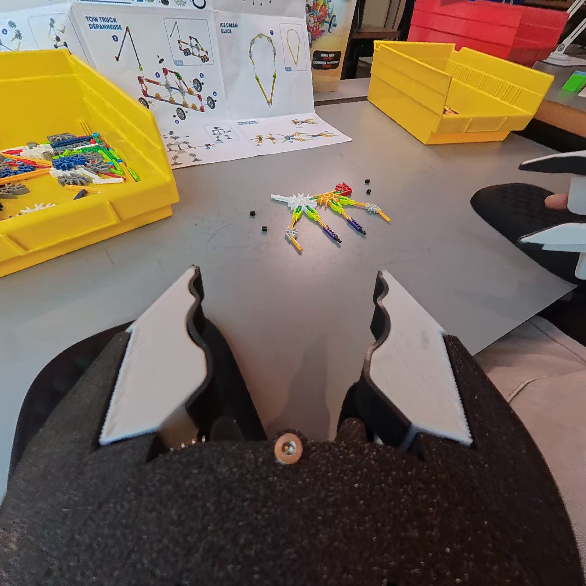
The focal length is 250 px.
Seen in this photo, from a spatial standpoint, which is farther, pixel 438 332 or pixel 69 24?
pixel 69 24

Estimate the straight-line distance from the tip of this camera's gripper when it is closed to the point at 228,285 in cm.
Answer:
10.6

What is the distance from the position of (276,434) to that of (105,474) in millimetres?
128

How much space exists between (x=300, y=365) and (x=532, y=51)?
901mm

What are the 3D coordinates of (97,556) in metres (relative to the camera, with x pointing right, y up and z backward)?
(-0.031, -0.041, -0.039)

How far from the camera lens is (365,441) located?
59mm

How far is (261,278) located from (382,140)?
0.414m

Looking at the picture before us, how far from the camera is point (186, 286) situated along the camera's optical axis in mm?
113

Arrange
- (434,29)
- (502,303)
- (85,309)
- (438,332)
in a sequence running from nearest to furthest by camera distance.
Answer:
(438,332), (85,309), (502,303), (434,29)

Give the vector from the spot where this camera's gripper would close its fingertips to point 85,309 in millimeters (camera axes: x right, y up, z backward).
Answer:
(-178, -29, -58)

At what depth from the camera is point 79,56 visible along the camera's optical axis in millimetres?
348

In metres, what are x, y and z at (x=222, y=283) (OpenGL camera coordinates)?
(-0.069, 0.010, -0.239)

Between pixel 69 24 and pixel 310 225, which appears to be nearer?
pixel 310 225

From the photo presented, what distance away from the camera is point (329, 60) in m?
0.587

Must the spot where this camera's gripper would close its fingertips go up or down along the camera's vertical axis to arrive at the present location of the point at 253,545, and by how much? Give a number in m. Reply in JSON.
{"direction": "down", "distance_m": 0.055}

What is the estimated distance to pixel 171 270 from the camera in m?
0.245

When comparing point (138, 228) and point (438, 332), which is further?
point (138, 228)

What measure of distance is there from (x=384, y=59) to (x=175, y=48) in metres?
0.417

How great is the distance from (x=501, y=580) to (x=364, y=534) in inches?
0.79

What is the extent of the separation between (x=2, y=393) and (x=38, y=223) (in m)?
0.131

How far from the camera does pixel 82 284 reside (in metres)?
0.227

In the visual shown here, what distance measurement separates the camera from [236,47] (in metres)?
0.429

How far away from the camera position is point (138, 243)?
0.867 feet

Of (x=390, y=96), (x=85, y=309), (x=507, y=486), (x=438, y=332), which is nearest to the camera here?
(x=507, y=486)

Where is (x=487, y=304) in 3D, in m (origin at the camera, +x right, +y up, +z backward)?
(0.192, -0.011, -0.244)

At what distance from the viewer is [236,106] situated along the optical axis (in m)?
0.472

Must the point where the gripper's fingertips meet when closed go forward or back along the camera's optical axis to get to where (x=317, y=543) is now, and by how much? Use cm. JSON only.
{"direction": "back", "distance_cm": 11.3}
